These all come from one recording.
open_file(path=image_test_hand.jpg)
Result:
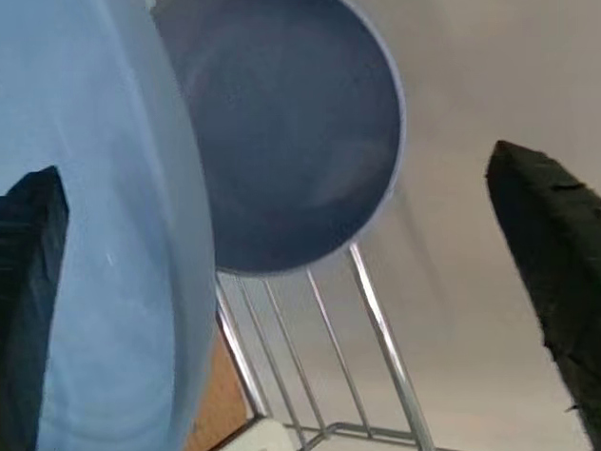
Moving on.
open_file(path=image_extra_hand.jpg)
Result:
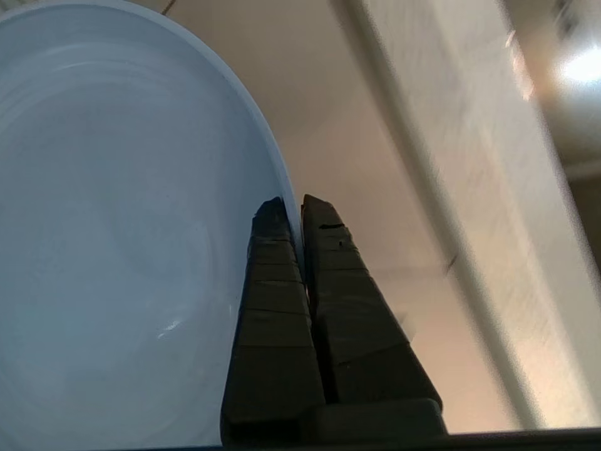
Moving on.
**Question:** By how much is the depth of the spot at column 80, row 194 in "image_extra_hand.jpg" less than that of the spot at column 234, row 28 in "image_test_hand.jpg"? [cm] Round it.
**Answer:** 6

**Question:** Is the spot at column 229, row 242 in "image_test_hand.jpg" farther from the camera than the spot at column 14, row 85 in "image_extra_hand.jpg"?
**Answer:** Yes

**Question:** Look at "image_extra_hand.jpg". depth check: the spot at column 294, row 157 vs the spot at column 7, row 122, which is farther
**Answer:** spot at column 294, row 157

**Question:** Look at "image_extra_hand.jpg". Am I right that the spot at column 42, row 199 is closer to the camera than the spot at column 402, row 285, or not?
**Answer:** Yes

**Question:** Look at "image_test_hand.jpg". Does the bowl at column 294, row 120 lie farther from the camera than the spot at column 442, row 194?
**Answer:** No

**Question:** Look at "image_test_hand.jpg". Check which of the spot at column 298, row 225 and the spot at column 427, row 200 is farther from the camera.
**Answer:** spot at column 427, row 200

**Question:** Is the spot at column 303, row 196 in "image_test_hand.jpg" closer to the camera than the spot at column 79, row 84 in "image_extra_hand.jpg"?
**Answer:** No

